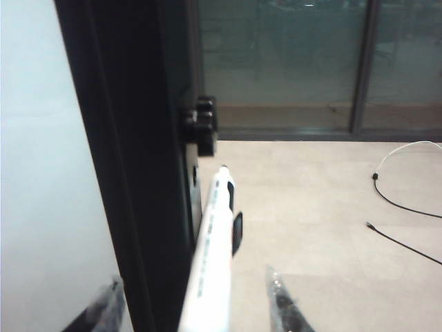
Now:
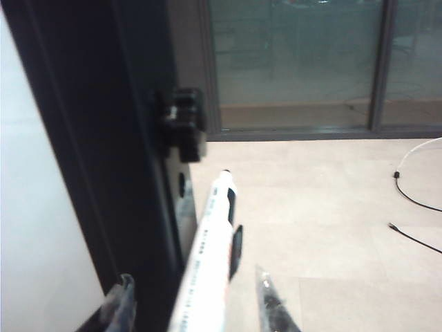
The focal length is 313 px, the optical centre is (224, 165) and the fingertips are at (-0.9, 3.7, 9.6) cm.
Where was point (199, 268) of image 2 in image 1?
[209, 245]
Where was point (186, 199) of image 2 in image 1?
[194, 189]
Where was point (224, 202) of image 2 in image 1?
[225, 193]
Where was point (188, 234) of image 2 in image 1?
[196, 218]
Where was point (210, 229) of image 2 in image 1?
[215, 215]
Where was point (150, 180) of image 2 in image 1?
[175, 169]
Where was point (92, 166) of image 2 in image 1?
[127, 156]
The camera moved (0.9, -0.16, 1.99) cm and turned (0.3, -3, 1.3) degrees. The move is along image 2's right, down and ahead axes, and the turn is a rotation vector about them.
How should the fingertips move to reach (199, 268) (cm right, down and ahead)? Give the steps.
Same point in image 1: (209, 245)
Lens distortion: small
Without the rotation = (209, 245) rotated by (-0.3, 3, -1.3) degrees = (227, 247)
Disparity in x = 227 − 199 = 28 px
Pixels from centre = 227 − 224 = 3 px
Depth = (focal length × move right − pixels from centre × move ahead) / disparity = (313 × 0.9 − 3 × 1.99) / 28 = (281.7 − 5.97) / 28 = 275.73 / 28 = 9.8 cm
Right of the camera = (x − centre x) × depth / focal length = (199 − 224) × 9.8 / 313 = -0.8 cm
Down from the camera = (y − centre y) × depth / focal length = (268 − 165) × 9.8 / 313 = 3.2 cm
Offset = (right, down, depth) − fingertips = (-0.8, 3.2, 9.8) − (-0.9, 3.7, 9.6) = (0.1, -0.5, 0.2) cm
Between the fingers? yes
